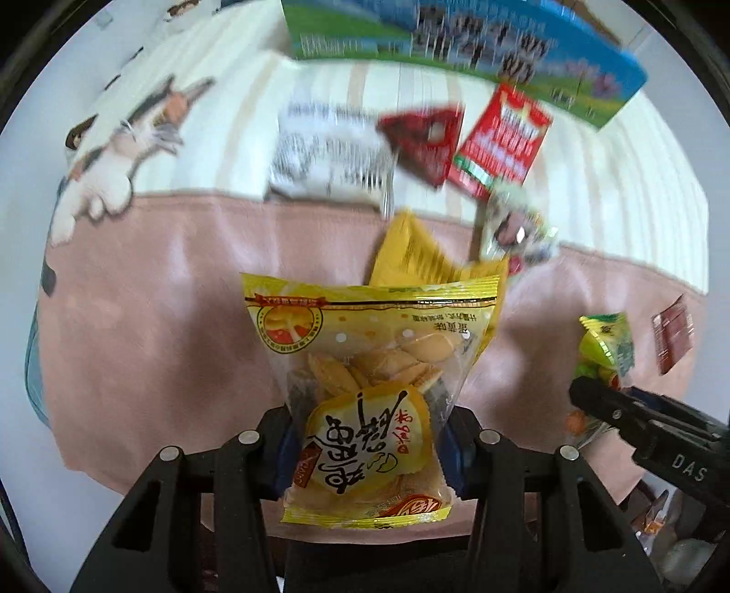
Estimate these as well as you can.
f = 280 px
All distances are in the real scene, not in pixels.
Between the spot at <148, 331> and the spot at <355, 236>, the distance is 18.1 cm.
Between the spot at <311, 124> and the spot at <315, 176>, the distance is 5.4 cm.
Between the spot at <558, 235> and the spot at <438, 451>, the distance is 20.2 cm.
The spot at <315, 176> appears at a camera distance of 18.0 cm.
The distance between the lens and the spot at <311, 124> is 18.4 cm.
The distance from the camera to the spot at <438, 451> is 8.7 cm.
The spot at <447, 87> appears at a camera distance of 18.0 cm.
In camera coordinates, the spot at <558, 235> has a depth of 18.8 cm.
